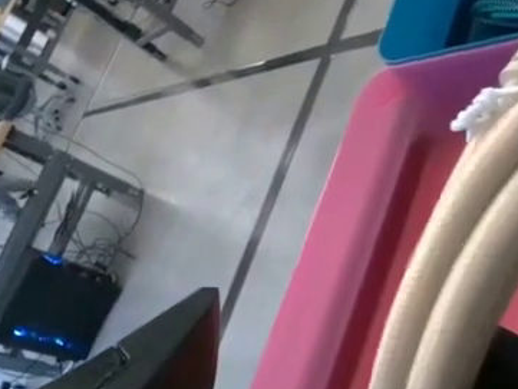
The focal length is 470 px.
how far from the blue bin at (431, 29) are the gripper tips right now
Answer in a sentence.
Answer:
From the fingertips, the distance to the blue bin comes to 23.2 centimeters.
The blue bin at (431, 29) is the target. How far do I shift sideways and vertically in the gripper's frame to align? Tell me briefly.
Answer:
You'd move 7.8 centimeters to the right and 7.5 centimeters up.
